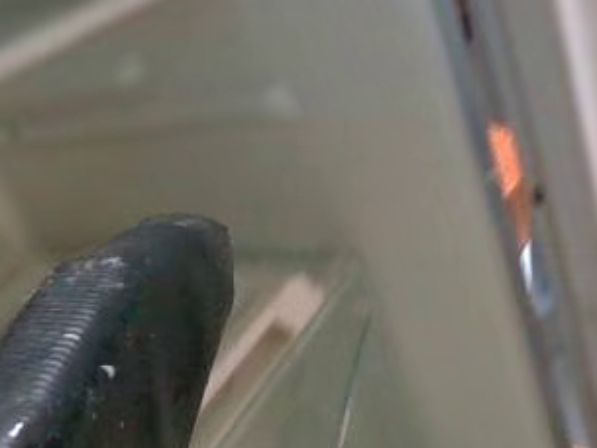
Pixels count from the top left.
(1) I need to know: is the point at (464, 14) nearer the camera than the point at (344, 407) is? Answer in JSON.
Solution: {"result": true}
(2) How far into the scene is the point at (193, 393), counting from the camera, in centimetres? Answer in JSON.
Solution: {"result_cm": 9.2}
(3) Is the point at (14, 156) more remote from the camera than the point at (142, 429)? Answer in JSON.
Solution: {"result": true}
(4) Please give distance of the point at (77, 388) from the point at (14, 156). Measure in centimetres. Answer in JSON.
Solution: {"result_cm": 48.7}
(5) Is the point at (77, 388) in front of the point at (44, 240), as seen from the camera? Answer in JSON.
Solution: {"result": true}
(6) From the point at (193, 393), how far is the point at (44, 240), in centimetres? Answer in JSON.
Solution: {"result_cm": 49.8}
